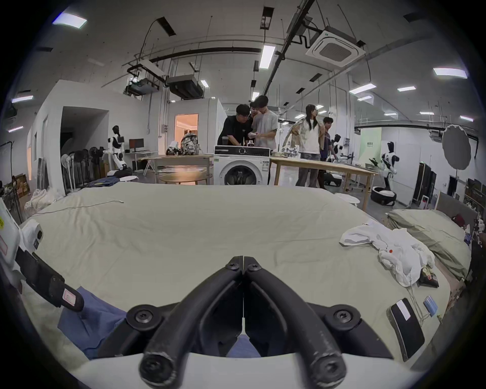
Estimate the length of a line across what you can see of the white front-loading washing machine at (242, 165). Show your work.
Real size ≈ 58.3 cm
Edges: (213, 165), (269, 165)
Size in the image = 269 - 213 = 56 px
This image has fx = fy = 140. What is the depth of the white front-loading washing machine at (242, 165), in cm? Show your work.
Depth = focal length × real size / size in the image = 140 × 58.3 / 56 = 145.8 cm
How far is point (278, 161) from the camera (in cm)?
147.3
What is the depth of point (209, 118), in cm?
567.3
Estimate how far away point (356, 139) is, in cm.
491.5
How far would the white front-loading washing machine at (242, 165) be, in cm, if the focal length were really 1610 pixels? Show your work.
Depth = focal length × real size / size in the image = 1610 × 58.3 / 56 = 1676.1 cm
